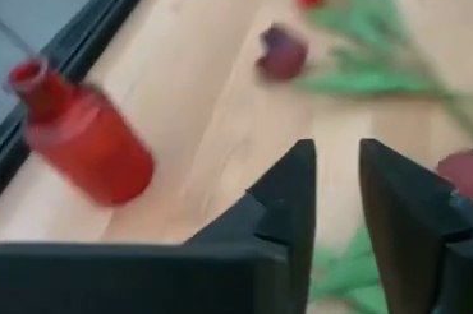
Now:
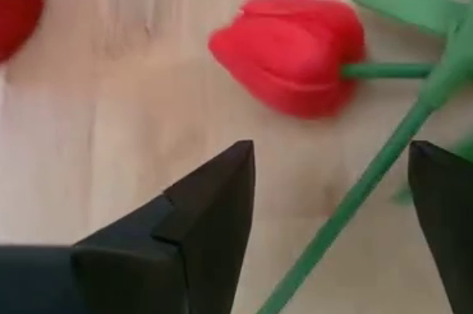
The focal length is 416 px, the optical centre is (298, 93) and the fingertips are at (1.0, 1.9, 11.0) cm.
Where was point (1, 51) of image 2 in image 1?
[118, 204]
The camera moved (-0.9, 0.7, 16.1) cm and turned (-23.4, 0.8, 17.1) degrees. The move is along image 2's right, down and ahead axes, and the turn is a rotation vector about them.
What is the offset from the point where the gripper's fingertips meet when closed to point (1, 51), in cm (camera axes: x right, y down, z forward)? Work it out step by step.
In image 1: (118, 204)
Lens distortion: small
With the camera's turn undone = (118, 204) rotated by (23.4, -0.8, -17.1) degrees = (134, 81)
Disparity in x = 134 - 1 = 133 px
Pixels from centre = 134 - 298 = -164 px
Depth = (focal length * move right - pixels from centre * move ahead) / disparity = (416 * (-0.9) - (-164) * 16.1) / 133 = (-374.4 - (-2640.4)) / 133 = 2266 / 133 = 17.0 cm
Right of the camera ~ -12.3 cm
Down from the camera ~ -1.7 cm
From the fingertips = (right, down, depth) - fingertips = (-12.3, -1.7, 17.0) - (1.0, 1.9, 11.0) = (-13.3, -3.6, 6.0) cm
Is that point where the fingertips would close? no
